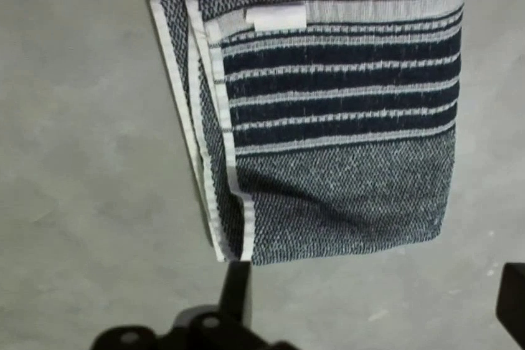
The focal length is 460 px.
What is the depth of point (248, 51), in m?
0.319
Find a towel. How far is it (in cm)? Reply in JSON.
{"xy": [316, 100], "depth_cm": 33.9}
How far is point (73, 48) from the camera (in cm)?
33.9
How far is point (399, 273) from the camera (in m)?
0.489
